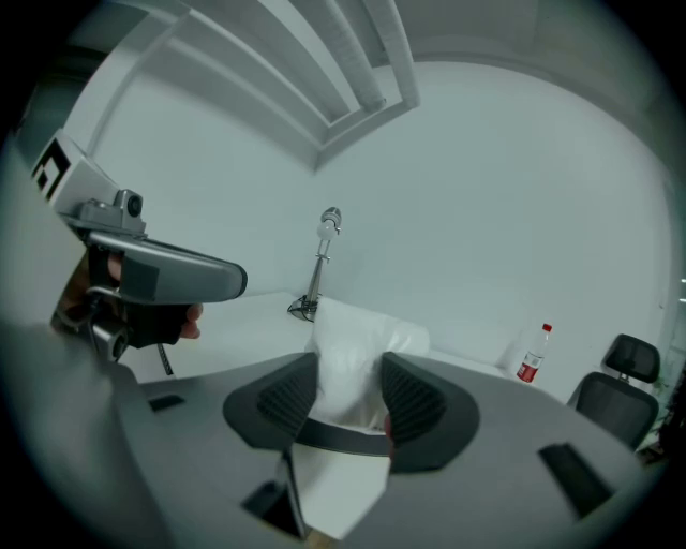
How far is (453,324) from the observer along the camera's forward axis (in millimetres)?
526

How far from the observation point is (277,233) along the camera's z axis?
749 millimetres

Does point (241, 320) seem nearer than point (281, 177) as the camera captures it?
Yes

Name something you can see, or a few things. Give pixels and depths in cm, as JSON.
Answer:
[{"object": "tissues", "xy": [355, 337], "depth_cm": 11.5}]

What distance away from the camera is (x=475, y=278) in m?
0.49

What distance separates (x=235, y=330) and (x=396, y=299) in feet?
1.88

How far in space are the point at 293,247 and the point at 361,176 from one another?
1.654 feet

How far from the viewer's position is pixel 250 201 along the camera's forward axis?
595mm

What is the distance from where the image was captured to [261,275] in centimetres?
72.8

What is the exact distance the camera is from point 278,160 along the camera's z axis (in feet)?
2.09

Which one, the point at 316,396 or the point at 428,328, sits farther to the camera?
the point at 428,328

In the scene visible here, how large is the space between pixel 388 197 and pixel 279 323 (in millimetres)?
654

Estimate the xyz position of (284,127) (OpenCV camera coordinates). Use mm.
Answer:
(-295, -703, 595)

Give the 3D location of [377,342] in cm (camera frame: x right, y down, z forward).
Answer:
(2.4, 5.2, 11.5)

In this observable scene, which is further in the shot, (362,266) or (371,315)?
(362,266)

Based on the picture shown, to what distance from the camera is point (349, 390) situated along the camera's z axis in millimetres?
104

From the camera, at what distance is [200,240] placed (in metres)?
0.47

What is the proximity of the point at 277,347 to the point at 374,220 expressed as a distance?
1.962ft
